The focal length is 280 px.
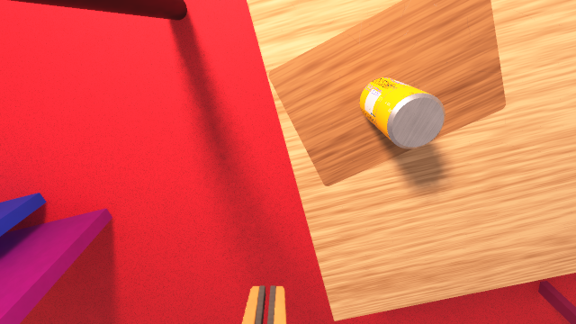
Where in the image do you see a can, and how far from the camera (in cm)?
(402, 112), 30.3 cm

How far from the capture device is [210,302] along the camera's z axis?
189.7 cm

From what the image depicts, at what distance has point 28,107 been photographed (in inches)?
50.64

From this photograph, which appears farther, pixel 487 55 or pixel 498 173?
pixel 498 173

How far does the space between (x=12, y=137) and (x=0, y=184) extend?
1.028ft

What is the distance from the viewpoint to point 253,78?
1273 millimetres

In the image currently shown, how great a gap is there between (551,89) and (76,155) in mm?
1775

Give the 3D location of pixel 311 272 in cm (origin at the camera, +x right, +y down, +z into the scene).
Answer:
(15.7, 72.7, 181.4)

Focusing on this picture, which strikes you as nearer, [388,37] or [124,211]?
[388,37]

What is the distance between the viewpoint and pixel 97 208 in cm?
153.6

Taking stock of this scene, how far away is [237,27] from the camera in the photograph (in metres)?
1.18

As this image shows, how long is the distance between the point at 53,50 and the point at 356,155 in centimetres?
142.3

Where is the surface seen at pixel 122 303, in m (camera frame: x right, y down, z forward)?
(-1.120, 0.961, 1.866)

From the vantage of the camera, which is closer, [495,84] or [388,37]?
[388,37]

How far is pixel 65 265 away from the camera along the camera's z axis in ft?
3.99

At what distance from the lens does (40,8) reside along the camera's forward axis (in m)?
1.12

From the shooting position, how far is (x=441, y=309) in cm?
202.8

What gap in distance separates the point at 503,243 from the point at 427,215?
18.8 centimetres
